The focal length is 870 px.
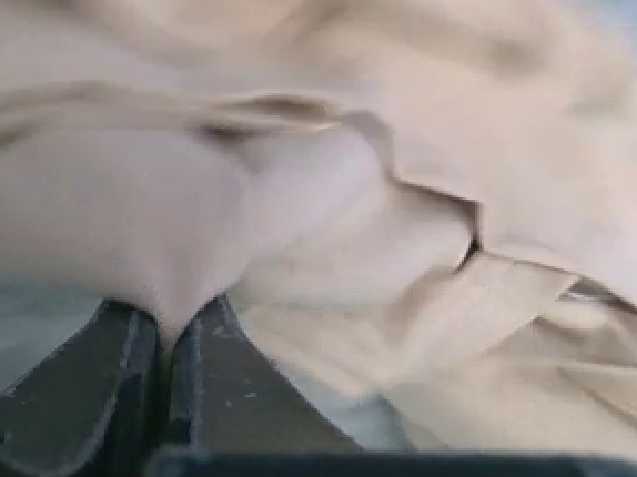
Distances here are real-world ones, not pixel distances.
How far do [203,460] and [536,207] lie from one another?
27.9 cm

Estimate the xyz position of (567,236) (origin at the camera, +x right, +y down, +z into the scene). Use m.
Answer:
(0.083, -0.001, 0.306)

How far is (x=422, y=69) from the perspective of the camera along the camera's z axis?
0.28 metres

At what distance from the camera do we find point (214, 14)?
237 millimetres

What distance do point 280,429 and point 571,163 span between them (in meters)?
0.30

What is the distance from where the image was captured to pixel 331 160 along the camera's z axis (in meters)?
0.24

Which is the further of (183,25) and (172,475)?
(183,25)

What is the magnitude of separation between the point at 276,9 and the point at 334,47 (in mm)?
23

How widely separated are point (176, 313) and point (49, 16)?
4.92 inches

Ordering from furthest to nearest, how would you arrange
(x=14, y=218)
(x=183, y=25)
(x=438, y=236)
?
1. (x=438, y=236)
2. (x=183, y=25)
3. (x=14, y=218)

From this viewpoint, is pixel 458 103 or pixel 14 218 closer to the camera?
pixel 14 218

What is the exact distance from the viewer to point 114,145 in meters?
0.20

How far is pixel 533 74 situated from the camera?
0.32 metres

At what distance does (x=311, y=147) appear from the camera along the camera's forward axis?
0.786ft

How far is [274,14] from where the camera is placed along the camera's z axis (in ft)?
0.82

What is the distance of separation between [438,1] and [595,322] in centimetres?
12.2

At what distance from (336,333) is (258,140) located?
6.4 cm

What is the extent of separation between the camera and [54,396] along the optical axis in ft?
0.28

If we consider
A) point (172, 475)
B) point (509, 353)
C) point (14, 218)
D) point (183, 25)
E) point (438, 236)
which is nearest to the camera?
point (172, 475)

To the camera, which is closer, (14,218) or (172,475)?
(172,475)

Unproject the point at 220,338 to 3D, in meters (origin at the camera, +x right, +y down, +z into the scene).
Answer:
(-0.012, 0.012, 0.105)

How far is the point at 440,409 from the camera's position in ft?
0.95

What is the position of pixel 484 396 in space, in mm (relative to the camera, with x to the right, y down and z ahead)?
(53, 50, 292)
